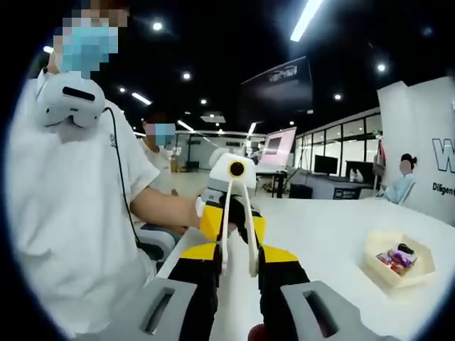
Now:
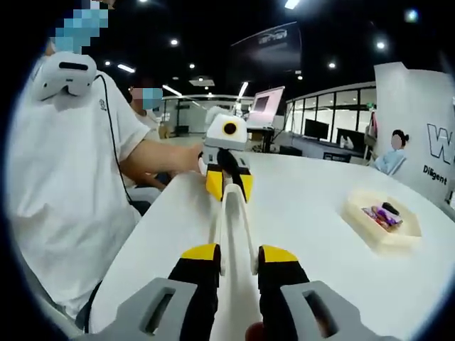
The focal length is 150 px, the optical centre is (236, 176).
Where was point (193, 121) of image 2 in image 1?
[203, 158]
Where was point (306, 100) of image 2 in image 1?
[314, 135]
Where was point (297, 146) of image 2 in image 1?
[307, 184]
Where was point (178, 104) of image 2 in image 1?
[189, 139]
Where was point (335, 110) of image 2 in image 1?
[342, 142]
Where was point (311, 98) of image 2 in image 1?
[318, 132]
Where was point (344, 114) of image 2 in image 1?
[352, 145]
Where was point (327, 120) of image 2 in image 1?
[335, 153]
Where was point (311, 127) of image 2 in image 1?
[320, 163]
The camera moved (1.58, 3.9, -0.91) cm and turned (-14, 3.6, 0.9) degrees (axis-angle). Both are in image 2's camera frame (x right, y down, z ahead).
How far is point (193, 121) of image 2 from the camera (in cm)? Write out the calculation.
In image 1: (203, 158)
Lens distortion: too large to triangulate
Depth ≈ 473.8 cm
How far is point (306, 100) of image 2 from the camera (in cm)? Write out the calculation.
In image 1: (314, 135)
Lens distortion: too large to triangulate
Depth ≈ 444.9 cm
